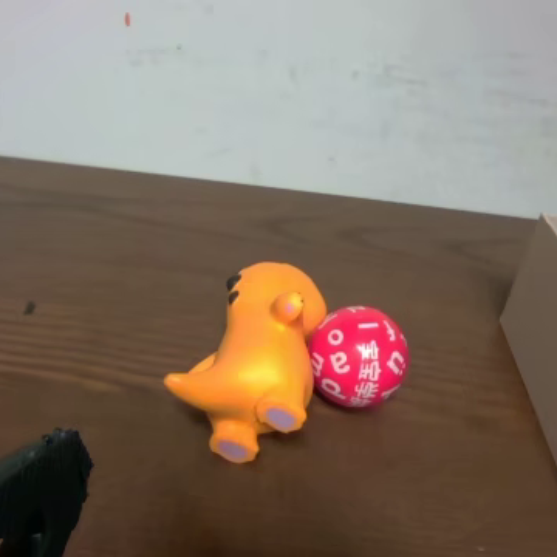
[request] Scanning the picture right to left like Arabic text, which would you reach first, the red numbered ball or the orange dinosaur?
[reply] the red numbered ball
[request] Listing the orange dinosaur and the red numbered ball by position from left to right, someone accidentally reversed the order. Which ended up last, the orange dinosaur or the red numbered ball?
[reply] the orange dinosaur
